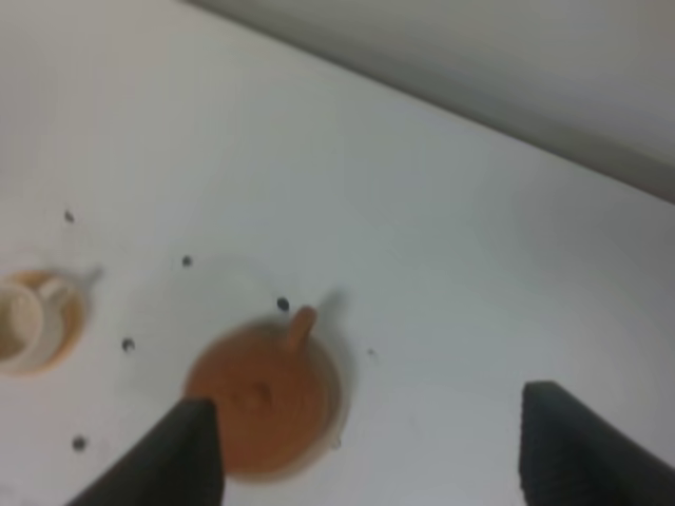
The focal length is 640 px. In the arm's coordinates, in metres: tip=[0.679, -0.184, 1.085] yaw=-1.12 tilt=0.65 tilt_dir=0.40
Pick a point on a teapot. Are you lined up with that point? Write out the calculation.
Teapot: at (265, 394)
Going straight down, the gripper lands at: (310, 421)
Error right in the image ≈ -0.028 m
Error up in the image ≈ 0.016 m
Image right, in the arm's axes = (cos(yaw), sin(yaw)) = (cos(-1.12), sin(-1.12)) = (0.436, -0.900)
Image up, in the arm's axes = (-sin(yaw), cos(yaw)) = (0.900, 0.436)
Move = error right × image right + error up × image up = -0.028 × (0.436, -0.900) + 0.016 × (0.900, 0.436) = (0.002, 0.032) m
Target = tip + move = (0.679, -0.184) + (0.002, 0.032) = (0.681, -0.152) m
Length of the move = √(0.002² + 0.032²) = 0.032 m
Lined up (within 0.02 m)? 0.032 ≥ 0.02, so no
